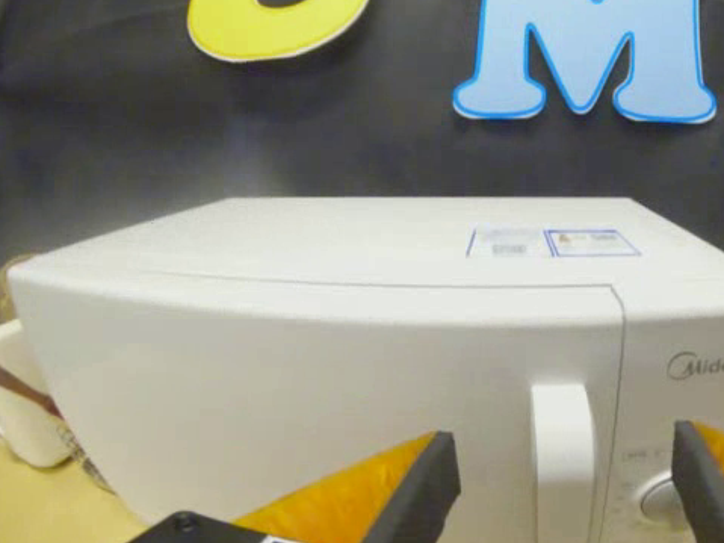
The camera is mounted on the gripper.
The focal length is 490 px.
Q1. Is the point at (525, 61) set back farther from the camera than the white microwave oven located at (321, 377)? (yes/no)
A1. yes

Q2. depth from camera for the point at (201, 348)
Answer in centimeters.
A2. around 21.2 centimeters

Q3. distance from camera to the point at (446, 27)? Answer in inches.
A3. around 20.2 inches

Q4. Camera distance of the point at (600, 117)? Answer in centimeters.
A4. around 49.0 centimeters

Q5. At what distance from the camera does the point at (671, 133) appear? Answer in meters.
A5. around 0.469 meters

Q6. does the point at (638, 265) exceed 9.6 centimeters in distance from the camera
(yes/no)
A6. yes

